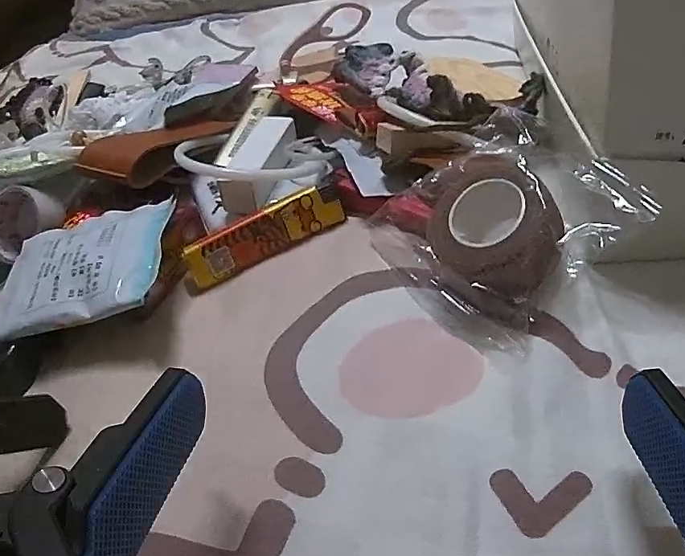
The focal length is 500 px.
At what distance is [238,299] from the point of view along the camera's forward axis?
0.661ft

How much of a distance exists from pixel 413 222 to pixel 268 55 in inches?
12.77

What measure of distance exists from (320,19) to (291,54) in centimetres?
17.6

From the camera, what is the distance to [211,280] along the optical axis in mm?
212

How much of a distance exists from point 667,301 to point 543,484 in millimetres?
90

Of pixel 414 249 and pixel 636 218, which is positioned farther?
pixel 414 249

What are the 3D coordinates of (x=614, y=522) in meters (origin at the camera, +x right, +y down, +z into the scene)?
(0.065, 0.064, 0.101)

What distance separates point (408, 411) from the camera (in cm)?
14.4

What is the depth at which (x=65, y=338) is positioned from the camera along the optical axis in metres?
0.20

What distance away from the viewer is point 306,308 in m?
0.19

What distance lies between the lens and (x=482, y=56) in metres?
0.38

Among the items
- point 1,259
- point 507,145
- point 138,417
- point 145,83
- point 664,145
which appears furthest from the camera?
point 145,83

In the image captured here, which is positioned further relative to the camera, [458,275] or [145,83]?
[145,83]

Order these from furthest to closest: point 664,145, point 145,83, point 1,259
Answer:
point 145,83 → point 1,259 → point 664,145

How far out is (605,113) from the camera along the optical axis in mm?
144

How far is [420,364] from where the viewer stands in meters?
0.16

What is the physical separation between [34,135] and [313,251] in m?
0.36

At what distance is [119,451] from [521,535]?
9.3 cm

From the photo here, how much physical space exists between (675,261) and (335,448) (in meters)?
0.15

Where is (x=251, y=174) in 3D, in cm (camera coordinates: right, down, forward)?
(-4.2, -4.6, 22.0)

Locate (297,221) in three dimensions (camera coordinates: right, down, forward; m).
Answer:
(-0.020, -0.025, 0.222)

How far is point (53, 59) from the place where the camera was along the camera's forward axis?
55.6 cm

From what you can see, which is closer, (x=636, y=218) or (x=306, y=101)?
(x=636, y=218)
